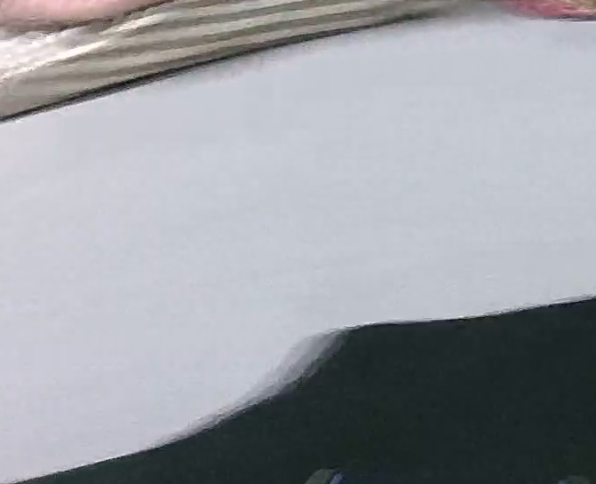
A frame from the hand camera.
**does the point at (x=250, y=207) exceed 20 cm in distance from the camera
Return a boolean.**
true

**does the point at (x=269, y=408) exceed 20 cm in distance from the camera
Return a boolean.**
true

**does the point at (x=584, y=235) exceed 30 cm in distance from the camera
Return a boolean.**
true

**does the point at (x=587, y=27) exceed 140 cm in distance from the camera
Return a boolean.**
false

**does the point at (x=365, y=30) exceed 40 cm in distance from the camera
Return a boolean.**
true

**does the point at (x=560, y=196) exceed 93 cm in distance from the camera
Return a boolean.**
false

